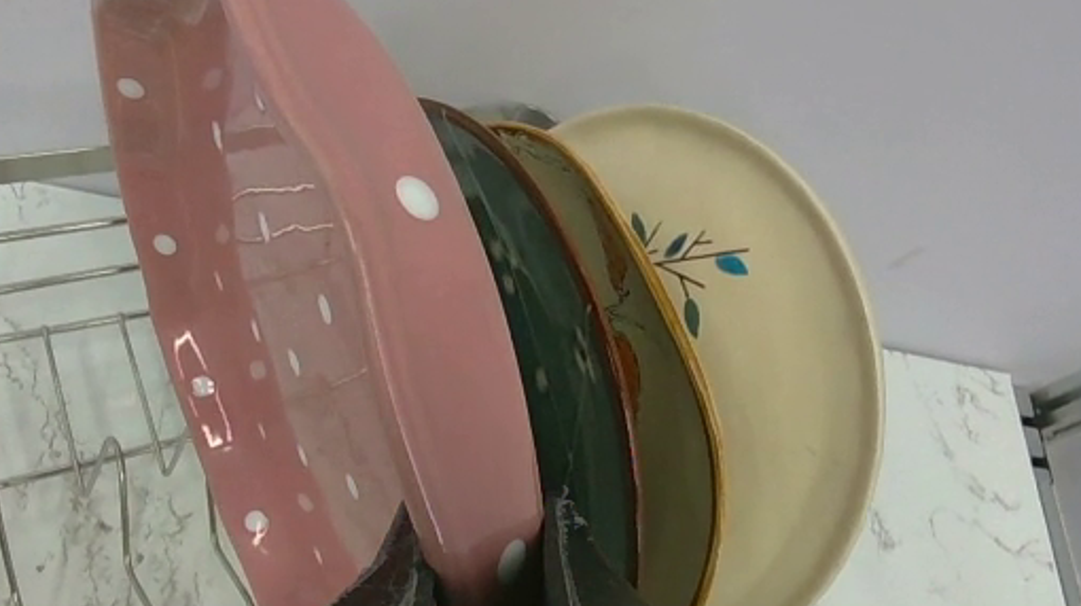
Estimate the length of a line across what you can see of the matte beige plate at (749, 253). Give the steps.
Actual size ≈ 16.2 cm
Opposite edges: (682, 111), (815, 598)
Size in pixels = √((815 - 682)² + (598 - 111)²) = 505 px
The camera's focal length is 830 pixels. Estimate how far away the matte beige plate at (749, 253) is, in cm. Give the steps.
Distance = focal length × actual size / size in pixels = 830 × 16.2 / 505 = 26.6 cm
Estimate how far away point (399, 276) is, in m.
0.107
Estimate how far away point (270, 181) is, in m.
0.206
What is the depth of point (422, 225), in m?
0.111
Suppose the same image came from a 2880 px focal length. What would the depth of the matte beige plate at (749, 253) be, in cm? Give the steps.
Distance = focal length × actual size / size in pixels = 2880 × 16.2 / 505 = 92.4 cm
